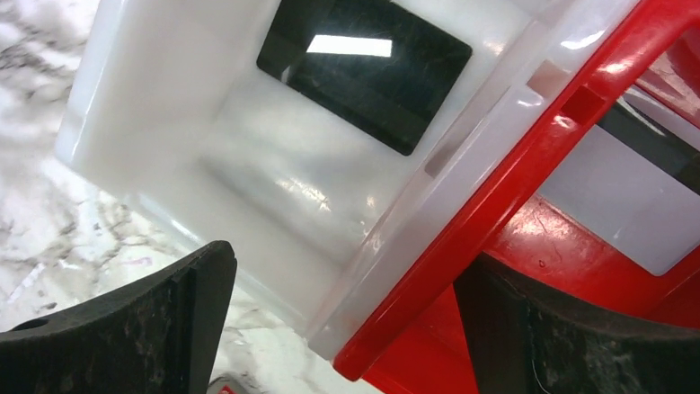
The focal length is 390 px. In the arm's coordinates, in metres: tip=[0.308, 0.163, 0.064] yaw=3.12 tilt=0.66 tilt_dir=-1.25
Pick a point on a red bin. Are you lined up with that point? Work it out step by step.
Red bin: at (546, 152)
Spot straight below the gripper: (370, 212)
Error right in the picture ≈ 0.062 m
Error up in the picture ≈ 0.043 m
Picture right, in the arm's axes = (cos(yaw), sin(yaw)) = (cos(3.12), sin(3.12)) = (-1.000, 0.022)
Picture up, in the arm's axes = (-sin(yaw), cos(yaw)) = (-0.022, -1.000)
Move = error right · picture right + error up · picture up = 0.062 · (-1.000, 0.022) + 0.043 · (-0.022, -1.000) = (-0.063, -0.042) m
Target = tip + move = (0.308, 0.163) + (-0.063, -0.042) = (0.245, 0.121) m
Distance to move = √((-0.063)² + (-0.042)²) = 0.076 m
Lined up (within 0.02 m)? 0.076 ≥ 0.02, so no
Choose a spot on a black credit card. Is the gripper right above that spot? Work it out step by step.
Black credit card: at (364, 64)
Spot straight below the gripper: (370, 212)
Error right in the picture ≈ -0.002 m
Error up in the picture ≈ 0.071 m
Picture right, in the arm's axes = (cos(yaw), sin(yaw)) = (cos(3.12), sin(3.12)) = (-1.000, 0.022)
Picture up, in the arm's axes = (-sin(yaw), cos(yaw)) = (-0.022, -1.000)
Move = error right · picture right + error up · picture up = -0.002 · (-1.000, 0.022) + 0.071 · (-0.022, -1.000) = (0.000, -0.071) m
Target = tip + move = (0.308, 0.163) + (0.000, -0.071) = (0.308, 0.092) m
Distance to move = √(0.000² + (-0.071)²) = 0.071 m
Lined up (within 0.02 m)? 0.071 ≥ 0.02, so no
